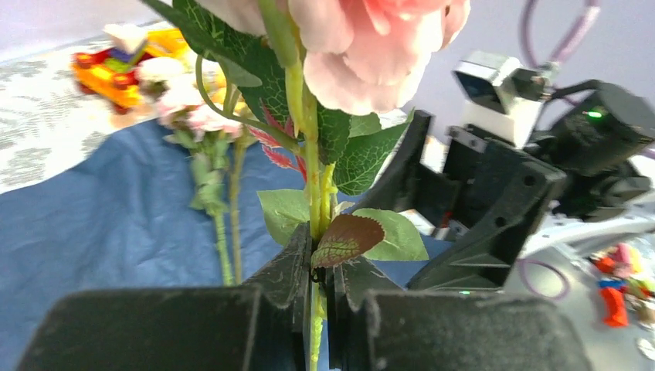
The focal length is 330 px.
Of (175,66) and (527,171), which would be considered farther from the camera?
(175,66)

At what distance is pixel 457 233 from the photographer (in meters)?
0.293

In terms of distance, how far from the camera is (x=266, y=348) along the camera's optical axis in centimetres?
4.2

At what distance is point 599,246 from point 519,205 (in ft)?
2.398

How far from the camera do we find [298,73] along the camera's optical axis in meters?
0.082

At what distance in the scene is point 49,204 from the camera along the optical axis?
43.1 cm

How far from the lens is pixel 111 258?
417 mm

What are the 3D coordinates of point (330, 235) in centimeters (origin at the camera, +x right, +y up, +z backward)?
(0.1, -1.5, -10.9)

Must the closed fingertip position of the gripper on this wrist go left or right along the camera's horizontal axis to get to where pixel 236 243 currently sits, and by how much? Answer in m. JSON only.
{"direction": "left", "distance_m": 0.133}

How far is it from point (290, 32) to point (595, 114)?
0.896 ft

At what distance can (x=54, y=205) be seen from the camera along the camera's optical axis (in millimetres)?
433

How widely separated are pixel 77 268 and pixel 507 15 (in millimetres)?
783

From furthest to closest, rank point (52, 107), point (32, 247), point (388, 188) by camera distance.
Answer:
point (52, 107)
point (32, 247)
point (388, 188)

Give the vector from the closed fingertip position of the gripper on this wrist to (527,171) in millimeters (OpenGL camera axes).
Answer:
(134, 31, -69)

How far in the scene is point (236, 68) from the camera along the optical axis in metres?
0.088

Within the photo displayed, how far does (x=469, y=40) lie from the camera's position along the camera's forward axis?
657 mm

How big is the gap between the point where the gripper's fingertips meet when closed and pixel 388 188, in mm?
166

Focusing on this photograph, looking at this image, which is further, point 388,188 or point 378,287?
point 388,188

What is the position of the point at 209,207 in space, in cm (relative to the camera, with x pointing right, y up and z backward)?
(-17.1, -2.6, -47.4)

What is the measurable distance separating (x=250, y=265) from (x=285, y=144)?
1.336 feet

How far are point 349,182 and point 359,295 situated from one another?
5.4 cm

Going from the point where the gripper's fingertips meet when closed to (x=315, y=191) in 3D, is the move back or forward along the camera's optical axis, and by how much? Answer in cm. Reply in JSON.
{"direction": "back", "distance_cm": 3.9}

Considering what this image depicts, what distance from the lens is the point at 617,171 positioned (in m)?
0.286

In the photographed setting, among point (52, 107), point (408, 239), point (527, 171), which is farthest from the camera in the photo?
point (52, 107)

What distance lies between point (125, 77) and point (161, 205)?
0.212 m

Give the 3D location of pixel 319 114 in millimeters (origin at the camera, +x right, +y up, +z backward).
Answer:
(-3, 21, -92)

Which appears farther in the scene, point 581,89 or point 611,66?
point 611,66
